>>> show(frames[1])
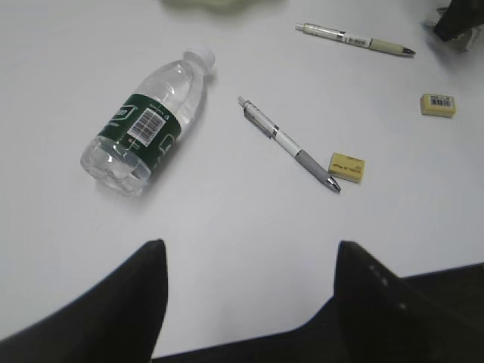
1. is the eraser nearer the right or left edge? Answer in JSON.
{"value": "right"}
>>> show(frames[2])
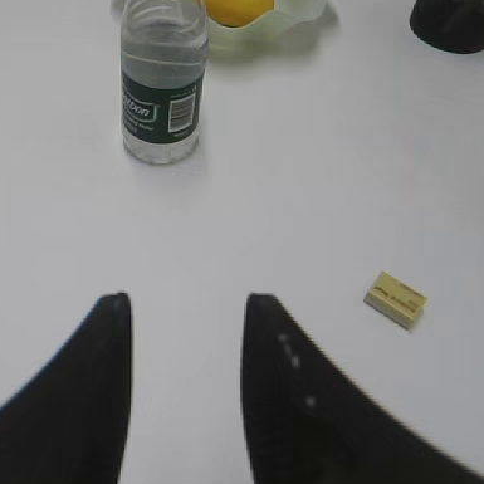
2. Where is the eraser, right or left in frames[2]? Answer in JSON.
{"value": "right"}
